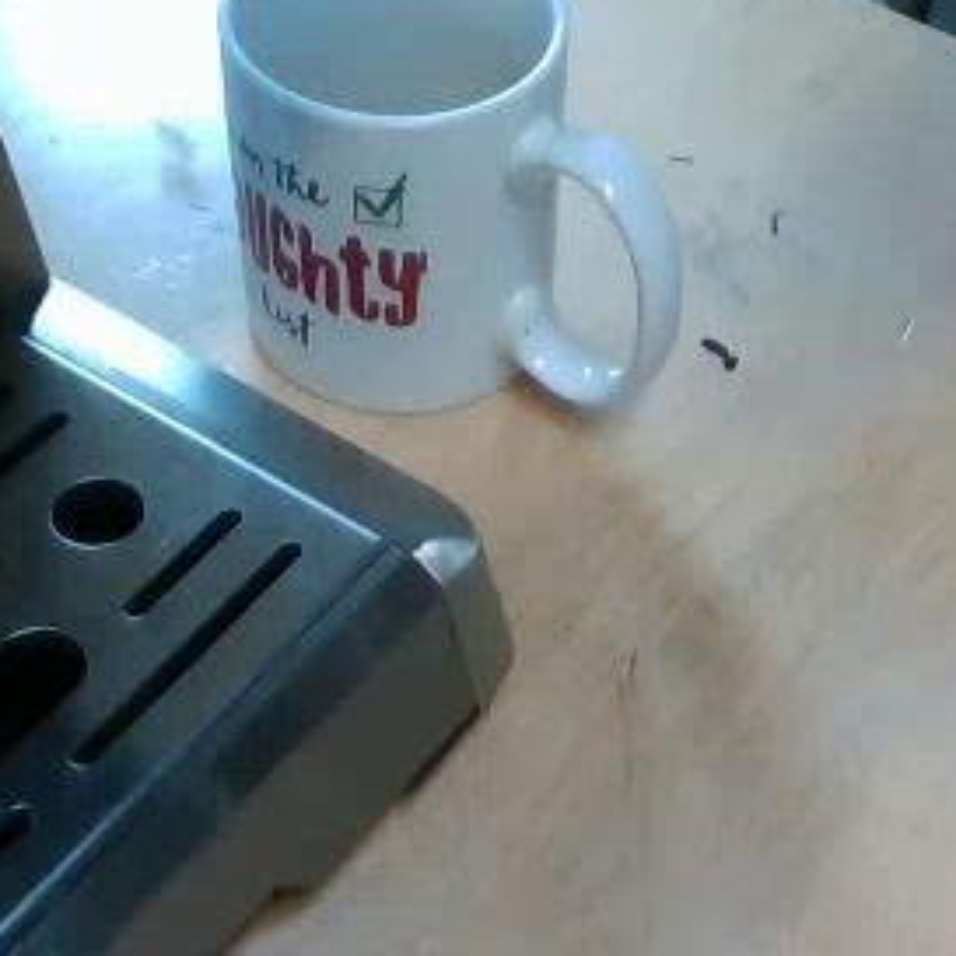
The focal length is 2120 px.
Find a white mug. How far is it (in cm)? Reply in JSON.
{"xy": [393, 47], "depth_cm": 53.9}
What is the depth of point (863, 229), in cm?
59.6
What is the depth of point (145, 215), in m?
0.583
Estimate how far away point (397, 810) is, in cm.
46.4
